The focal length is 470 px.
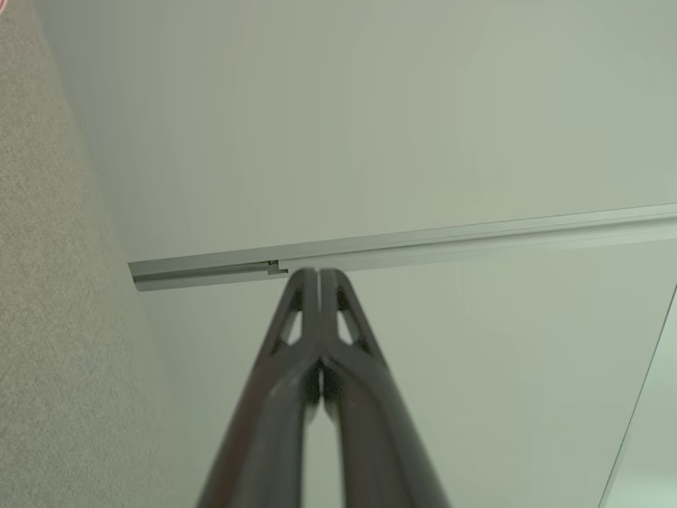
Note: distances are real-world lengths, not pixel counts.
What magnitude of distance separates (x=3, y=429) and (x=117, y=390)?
0.16 meters

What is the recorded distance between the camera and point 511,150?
0.54 metres

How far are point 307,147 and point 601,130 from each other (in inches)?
13.25

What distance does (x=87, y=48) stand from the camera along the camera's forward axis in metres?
0.48

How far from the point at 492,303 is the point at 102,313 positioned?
0.51m

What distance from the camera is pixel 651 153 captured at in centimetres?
56.1

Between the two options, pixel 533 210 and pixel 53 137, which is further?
pixel 533 210

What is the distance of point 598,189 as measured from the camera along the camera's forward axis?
1.904ft

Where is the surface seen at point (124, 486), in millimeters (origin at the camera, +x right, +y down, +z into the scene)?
(-163, 176, 368)

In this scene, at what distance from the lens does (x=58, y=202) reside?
11.96 inches

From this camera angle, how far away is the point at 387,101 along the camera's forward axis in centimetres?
49.9

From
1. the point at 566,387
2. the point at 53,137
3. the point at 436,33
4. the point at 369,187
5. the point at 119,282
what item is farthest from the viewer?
the point at 566,387

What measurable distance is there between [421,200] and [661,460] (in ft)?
2.48

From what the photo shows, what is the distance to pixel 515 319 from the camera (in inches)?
27.57

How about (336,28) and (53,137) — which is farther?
(336,28)

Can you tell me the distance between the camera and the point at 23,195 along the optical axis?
0.847ft

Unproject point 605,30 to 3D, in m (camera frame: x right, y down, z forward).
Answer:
(0.279, -0.233, 0.478)

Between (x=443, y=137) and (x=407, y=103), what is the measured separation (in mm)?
59

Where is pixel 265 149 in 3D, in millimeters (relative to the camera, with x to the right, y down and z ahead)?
(-82, -117, 522)

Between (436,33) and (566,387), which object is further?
(566,387)

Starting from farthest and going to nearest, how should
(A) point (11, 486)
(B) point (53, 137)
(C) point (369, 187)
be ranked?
(C) point (369, 187) → (B) point (53, 137) → (A) point (11, 486)

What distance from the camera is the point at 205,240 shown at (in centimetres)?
60.6

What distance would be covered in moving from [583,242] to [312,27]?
1.430ft
